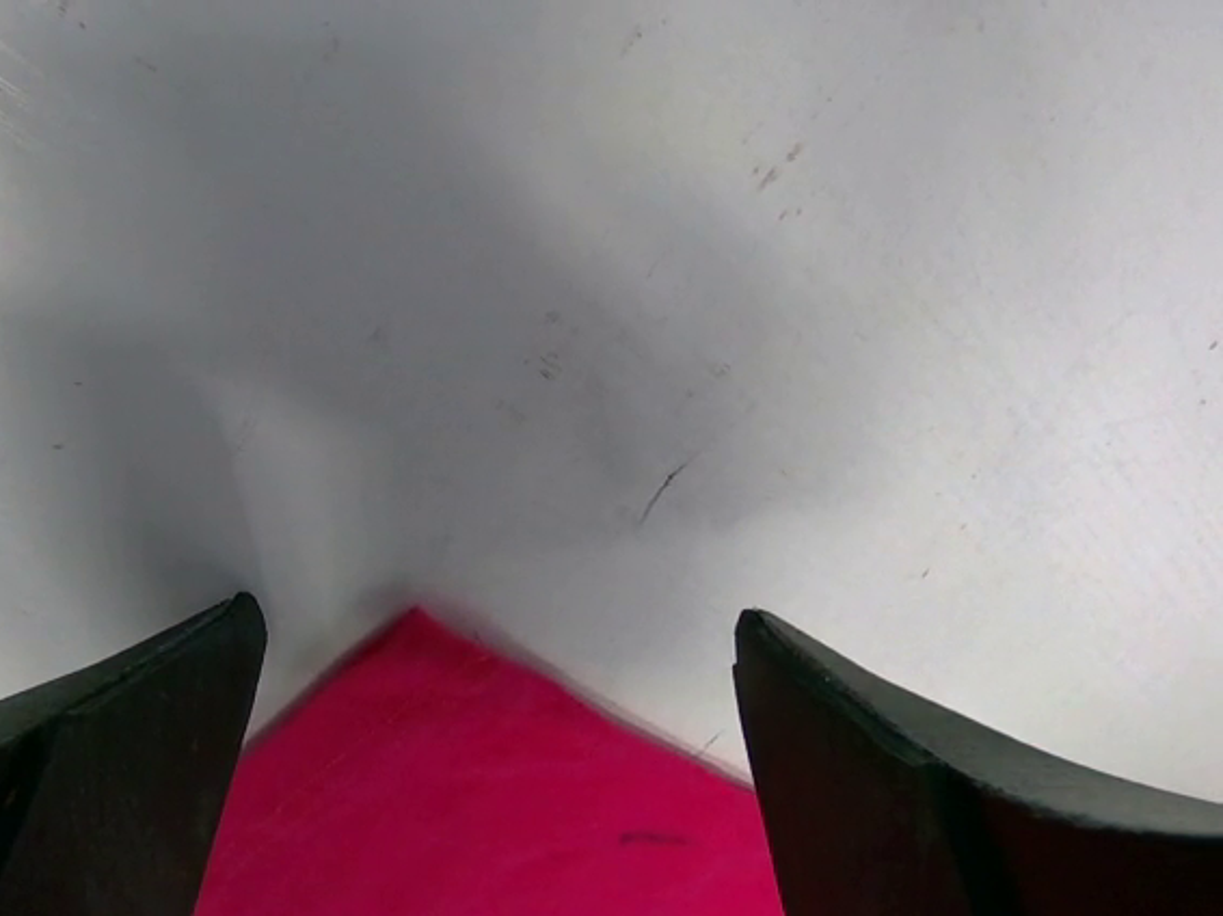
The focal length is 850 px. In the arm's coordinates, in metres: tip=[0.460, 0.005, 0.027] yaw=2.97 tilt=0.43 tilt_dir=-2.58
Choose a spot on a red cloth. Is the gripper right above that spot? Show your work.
Red cloth: at (457, 854)
Going straight down, the gripper lands at: (473, 575)
Offset right in the picture ≈ -0.007 m
Offset up in the picture ≈ -0.088 m
Picture right, in the arm's axes = (cos(yaw), sin(yaw)) = (cos(2.97), sin(2.97)) = (-0.985, 0.171)
Picture up, in the arm's axes = (-sin(yaw), cos(yaw)) = (-0.171, -0.985)
Move = offset right × picture right + offset up × picture up = -0.007 × (-0.985, 0.171) + (-0.088) × (-0.171, -0.985) = (0.022, 0.085) m
Goal = tip + move = (0.460, 0.005) + (0.022, 0.085) = (0.482, 0.090) m
Length of the move = √(0.022² + 0.085²) = 0.088 m
Lined up (within 0.02 m)? 0.088 ≥ 0.02, so no
